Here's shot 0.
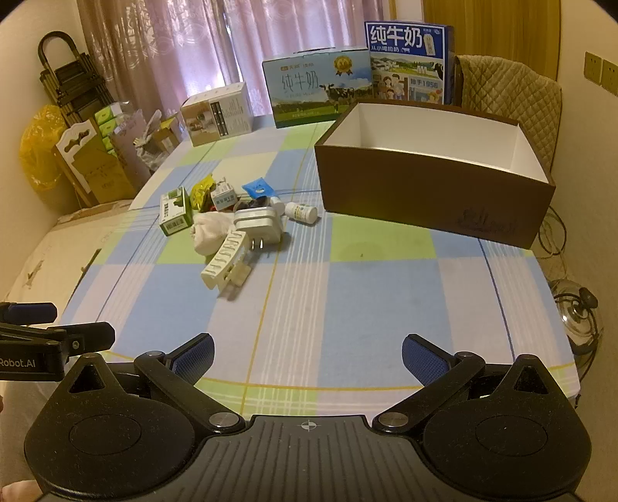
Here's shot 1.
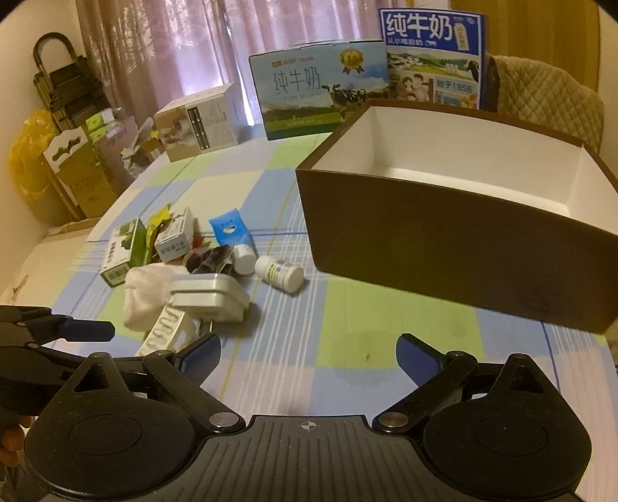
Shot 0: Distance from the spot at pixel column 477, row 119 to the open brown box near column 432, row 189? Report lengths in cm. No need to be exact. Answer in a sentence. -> The 3D distance between the open brown box near column 432, row 189 and the spot at pixel column 477, row 119 comes to 26 cm.
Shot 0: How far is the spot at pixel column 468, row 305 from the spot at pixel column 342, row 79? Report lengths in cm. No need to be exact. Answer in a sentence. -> The 3D distance between the spot at pixel column 468, row 305 and the spot at pixel column 342, row 79 comes to 63 cm.
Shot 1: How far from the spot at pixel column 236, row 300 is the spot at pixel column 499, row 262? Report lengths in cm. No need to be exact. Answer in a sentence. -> Taking depth into account, the spot at pixel column 499, row 262 and the spot at pixel column 236, row 300 are 23 cm apart.
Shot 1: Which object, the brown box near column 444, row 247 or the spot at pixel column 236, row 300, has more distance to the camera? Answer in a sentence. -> Ranking the brown box near column 444, row 247 and the spot at pixel column 236, row 300 by depth, the farther comes out as the spot at pixel column 236, row 300.
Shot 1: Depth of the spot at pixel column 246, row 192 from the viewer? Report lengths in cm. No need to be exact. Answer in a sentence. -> As far as I can tell, the spot at pixel column 246, row 192 is 46 cm from the camera.
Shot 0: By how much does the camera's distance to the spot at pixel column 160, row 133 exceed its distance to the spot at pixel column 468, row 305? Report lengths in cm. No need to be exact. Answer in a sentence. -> Behind the spot at pixel column 468, row 305, at a greater camera distance, sits the spot at pixel column 160, row 133, by 81 cm.
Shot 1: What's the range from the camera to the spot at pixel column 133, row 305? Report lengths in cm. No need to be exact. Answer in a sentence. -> The spot at pixel column 133, row 305 appears at a camera distance of 25 cm.
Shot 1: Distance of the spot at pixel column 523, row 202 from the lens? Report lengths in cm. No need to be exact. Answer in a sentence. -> Measured from the camera, the spot at pixel column 523, row 202 is 34 cm away.
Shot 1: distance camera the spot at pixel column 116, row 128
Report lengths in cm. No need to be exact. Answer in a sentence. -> The depth of the spot at pixel column 116, row 128 is 103 cm.
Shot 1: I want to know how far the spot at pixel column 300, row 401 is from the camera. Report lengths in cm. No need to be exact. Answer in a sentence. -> The camera depth at the spot at pixel column 300, row 401 is 22 cm.
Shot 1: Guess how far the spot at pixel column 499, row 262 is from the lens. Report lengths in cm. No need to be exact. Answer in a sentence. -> The spot at pixel column 499, row 262 appears at a camera distance of 20 cm.
